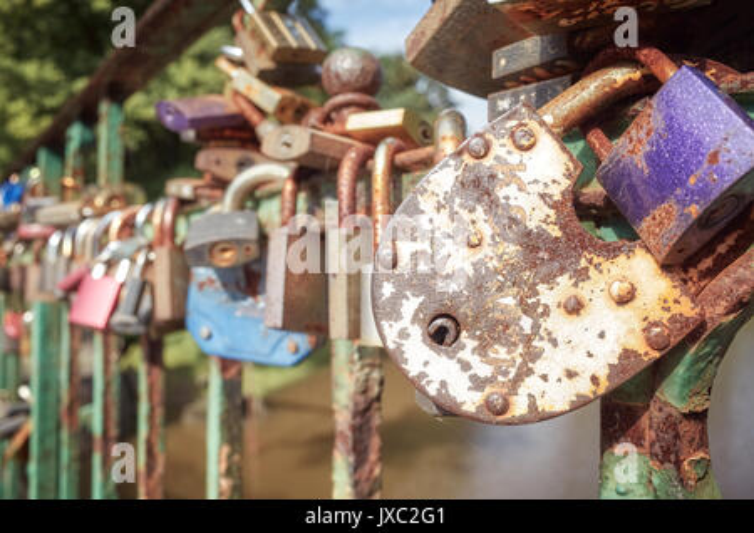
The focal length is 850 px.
[INFO] the rusty padlock located at (x=520, y=275) distance from the pink padlock located at (x=98, y=297): 34.5 cm
[INFO] the rusty padlock located at (x=520, y=275)_width: 10.7 cm
[INFO] lens-to-pink padlock located at (x=98, y=297) distance: 54.6 cm
